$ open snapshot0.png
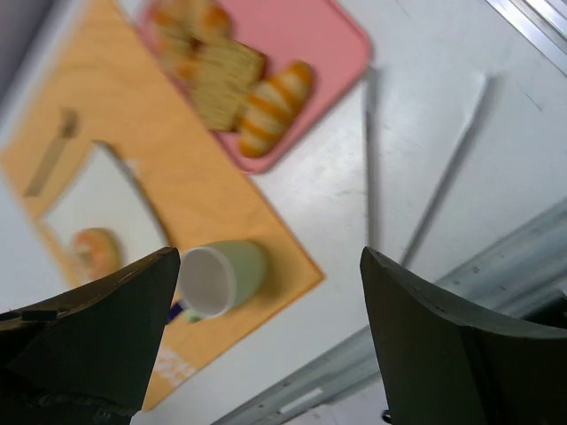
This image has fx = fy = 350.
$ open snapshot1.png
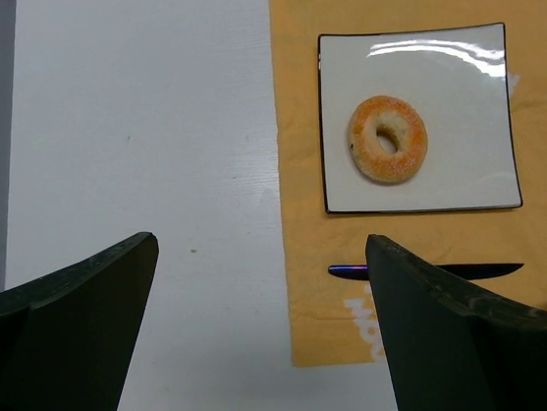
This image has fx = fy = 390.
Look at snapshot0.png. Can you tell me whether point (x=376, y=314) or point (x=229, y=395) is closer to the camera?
point (x=376, y=314)
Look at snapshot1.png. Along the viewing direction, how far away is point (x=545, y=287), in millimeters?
about 423 millimeters
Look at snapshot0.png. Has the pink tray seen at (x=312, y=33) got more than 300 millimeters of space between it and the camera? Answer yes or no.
yes
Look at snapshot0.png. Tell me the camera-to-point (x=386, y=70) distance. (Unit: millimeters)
about 380 millimeters
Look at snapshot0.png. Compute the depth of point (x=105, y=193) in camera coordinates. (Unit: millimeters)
about 564 millimeters
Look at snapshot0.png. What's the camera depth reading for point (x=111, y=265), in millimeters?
about 548 millimeters
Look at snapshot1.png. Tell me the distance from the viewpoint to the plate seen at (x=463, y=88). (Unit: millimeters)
about 445 millimeters
